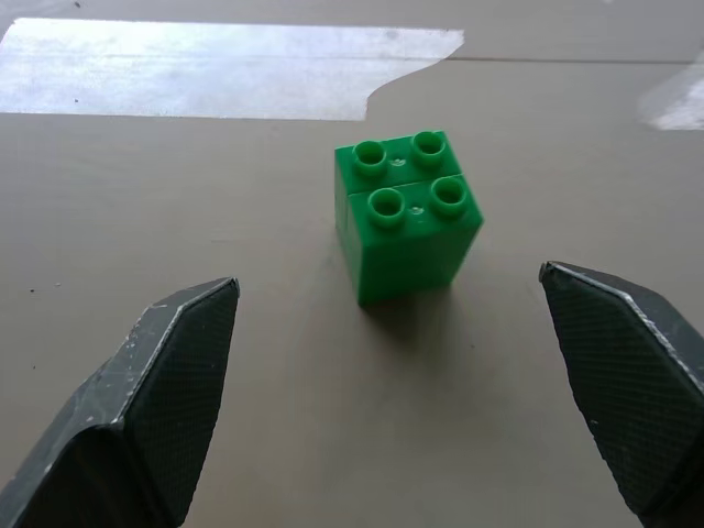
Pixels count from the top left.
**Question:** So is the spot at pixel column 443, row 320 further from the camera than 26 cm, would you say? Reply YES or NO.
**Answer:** NO

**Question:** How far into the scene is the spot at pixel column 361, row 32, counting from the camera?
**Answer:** 20.1 cm

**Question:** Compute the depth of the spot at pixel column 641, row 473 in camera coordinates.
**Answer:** 6.6 cm

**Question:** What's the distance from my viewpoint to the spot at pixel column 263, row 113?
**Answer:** 17.6 cm

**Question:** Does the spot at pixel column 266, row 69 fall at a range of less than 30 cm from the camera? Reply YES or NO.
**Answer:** YES

